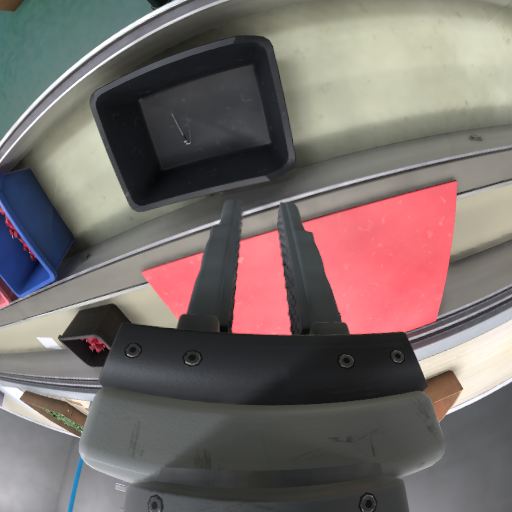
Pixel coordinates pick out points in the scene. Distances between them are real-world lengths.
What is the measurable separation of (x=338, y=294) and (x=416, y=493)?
3.15m

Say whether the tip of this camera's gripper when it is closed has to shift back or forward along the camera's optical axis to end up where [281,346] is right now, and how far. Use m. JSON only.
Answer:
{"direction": "back", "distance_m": 0.105}

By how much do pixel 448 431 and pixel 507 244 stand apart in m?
3.04

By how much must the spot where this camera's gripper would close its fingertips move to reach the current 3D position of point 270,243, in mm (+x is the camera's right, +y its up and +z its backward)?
(10, -17, -66)

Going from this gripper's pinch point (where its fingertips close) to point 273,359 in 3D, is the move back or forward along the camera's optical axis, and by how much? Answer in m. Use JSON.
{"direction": "back", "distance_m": 0.108}

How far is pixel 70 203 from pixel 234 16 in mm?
300

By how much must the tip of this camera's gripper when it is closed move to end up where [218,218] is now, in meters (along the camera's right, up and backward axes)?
(-0.037, 0.006, -0.066)

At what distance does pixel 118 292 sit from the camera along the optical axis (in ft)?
0.91

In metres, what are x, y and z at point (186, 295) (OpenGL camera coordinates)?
(-0.075, -0.043, -0.273)

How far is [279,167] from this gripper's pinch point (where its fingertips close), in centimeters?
6.9

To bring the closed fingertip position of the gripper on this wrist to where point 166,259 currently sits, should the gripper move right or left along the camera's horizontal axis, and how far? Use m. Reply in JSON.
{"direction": "left", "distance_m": 0.092}

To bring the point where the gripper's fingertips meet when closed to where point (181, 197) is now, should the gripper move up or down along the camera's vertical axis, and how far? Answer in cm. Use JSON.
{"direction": "up", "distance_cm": 2.3}

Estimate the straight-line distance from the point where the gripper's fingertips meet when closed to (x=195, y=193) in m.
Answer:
0.08

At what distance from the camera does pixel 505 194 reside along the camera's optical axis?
28.2 cm

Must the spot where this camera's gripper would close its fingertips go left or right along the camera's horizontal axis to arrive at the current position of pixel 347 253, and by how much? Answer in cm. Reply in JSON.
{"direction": "right", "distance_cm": 8.5}

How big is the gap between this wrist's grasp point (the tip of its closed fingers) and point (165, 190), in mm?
114

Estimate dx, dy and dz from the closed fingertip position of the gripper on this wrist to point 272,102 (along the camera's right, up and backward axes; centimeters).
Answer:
(1.1, 10.5, -3.2)

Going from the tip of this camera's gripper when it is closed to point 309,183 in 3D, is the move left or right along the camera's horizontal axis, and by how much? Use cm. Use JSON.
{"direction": "right", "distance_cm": 4.5}

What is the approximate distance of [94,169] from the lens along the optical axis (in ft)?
0.86

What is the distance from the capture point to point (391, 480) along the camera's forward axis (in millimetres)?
30
